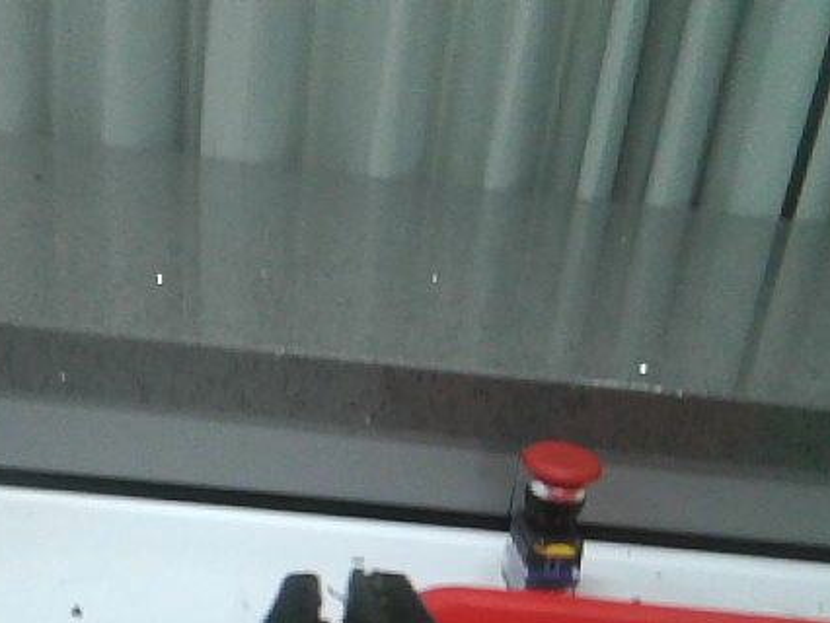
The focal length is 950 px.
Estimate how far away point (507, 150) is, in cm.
111.9
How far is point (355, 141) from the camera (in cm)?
113.4
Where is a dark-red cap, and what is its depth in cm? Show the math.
Location: (567, 466)
Opposite edges: (525, 464), (601, 464)
Apparent size = 601 - 525 = 76 px
Real size: about 3.7 cm
Depth = focal length * real size / apparent size = 950 * 3.7 / 76 = 46.2 cm
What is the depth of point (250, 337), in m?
0.535
